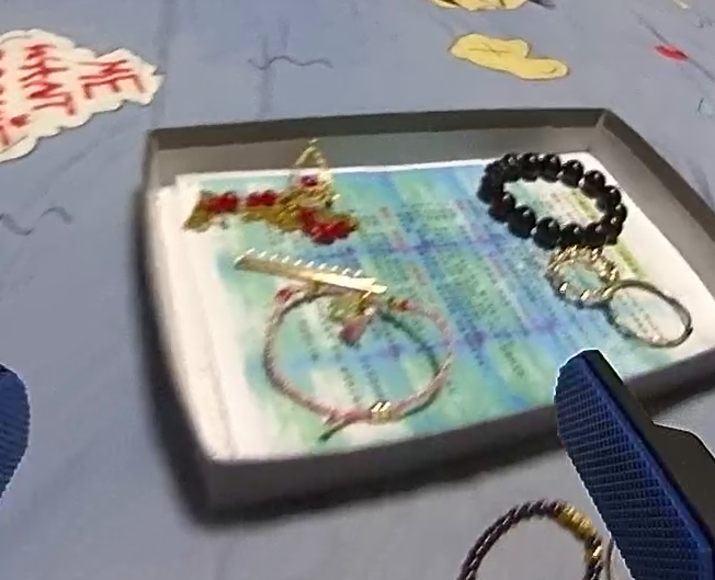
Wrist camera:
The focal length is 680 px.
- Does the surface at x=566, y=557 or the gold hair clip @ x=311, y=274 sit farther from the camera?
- The gold hair clip @ x=311, y=274
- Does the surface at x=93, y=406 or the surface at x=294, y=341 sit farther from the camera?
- The surface at x=294, y=341
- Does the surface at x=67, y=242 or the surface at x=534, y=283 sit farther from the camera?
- The surface at x=534, y=283
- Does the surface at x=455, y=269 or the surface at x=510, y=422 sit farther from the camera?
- The surface at x=455, y=269
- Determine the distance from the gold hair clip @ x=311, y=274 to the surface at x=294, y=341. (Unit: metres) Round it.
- Approx. 0.04 m
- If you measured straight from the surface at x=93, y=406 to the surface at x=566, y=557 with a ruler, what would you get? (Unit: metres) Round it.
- Approx. 0.19 m
